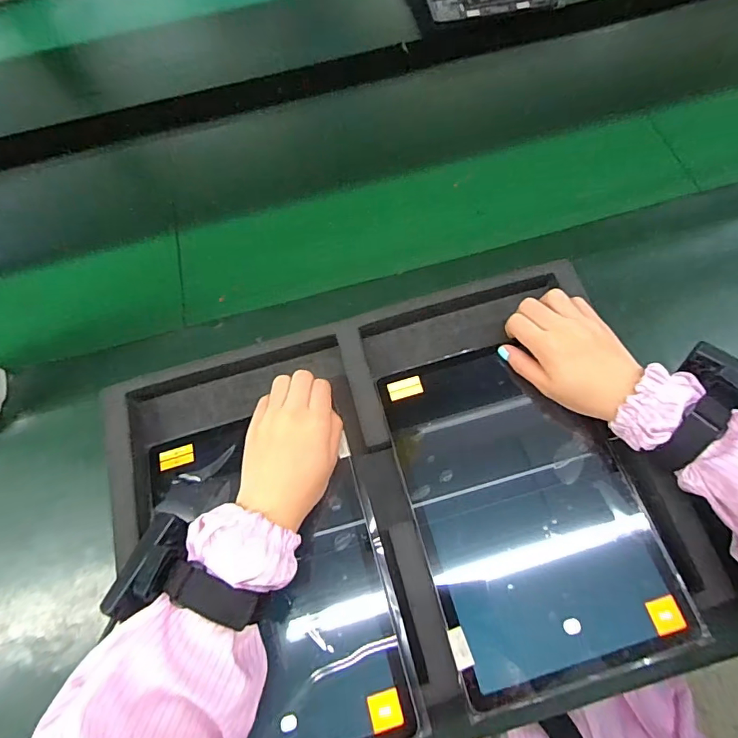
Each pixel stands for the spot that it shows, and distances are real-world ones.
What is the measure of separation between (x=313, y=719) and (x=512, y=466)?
22.5 cm

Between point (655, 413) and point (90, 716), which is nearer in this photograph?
point (90, 716)

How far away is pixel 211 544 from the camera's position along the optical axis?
12.15 inches

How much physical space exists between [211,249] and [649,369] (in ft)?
1.492

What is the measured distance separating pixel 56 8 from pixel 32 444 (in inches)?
29.99

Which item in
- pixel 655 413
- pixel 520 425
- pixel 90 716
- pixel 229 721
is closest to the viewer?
pixel 90 716

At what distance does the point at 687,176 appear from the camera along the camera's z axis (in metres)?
0.491

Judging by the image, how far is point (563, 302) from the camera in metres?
0.380

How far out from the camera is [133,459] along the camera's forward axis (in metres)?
0.395

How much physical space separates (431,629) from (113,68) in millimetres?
1008

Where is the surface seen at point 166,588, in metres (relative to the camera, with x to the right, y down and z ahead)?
(-0.133, 0.145, 0.313)

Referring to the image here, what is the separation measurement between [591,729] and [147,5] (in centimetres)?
114.6

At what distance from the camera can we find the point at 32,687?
37.4 cm

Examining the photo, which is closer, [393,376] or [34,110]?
[393,376]

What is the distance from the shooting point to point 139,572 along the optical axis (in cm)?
31.8

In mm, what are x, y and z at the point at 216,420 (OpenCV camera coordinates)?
(-135, 46, 418)

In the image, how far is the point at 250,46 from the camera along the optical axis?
0.823 metres

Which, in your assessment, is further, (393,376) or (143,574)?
(393,376)

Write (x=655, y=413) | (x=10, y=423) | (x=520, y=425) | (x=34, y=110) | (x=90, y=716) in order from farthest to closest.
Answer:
(x=34, y=110) > (x=10, y=423) > (x=520, y=425) > (x=655, y=413) > (x=90, y=716)

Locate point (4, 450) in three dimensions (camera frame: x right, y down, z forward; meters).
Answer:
(-0.341, 0.076, 0.453)

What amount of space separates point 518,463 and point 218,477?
0.251m

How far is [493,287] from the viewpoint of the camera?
42.6 centimetres

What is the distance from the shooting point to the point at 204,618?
29.9 centimetres
